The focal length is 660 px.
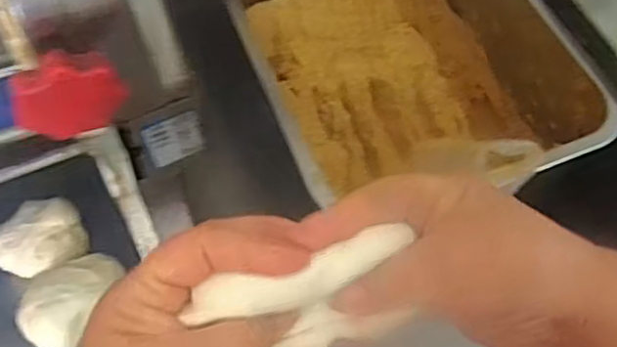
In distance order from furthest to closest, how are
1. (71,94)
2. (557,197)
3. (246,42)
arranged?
(557,197) > (246,42) > (71,94)

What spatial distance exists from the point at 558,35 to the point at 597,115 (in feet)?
0.26

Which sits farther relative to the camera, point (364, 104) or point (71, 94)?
point (364, 104)

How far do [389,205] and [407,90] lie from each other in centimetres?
36.2

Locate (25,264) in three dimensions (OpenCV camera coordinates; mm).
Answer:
(-221, 70, 574)

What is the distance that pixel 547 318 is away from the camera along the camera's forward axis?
10.58 inches

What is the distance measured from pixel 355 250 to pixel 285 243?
30 mm

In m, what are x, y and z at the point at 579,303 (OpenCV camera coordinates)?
(0.110, 0.053, 0.263)

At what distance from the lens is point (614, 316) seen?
260mm

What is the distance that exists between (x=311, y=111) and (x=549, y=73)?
0.710 feet

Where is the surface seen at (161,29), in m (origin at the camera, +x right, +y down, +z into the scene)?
(-0.078, -0.079, 0.367)

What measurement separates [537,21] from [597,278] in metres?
0.36

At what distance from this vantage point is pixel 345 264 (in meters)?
0.28

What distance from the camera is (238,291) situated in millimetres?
273

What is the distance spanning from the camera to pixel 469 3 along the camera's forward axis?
65.7cm

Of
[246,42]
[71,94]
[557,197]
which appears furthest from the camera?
[557,197]

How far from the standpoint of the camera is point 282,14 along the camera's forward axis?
0.67 m

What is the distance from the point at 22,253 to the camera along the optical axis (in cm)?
57.5

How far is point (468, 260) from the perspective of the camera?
266 mm

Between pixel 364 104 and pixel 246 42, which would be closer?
pixel 246 42

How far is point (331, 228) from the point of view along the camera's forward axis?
0.29 metres

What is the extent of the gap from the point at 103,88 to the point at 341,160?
301mm

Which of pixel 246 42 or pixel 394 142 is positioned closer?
pixel 246 42
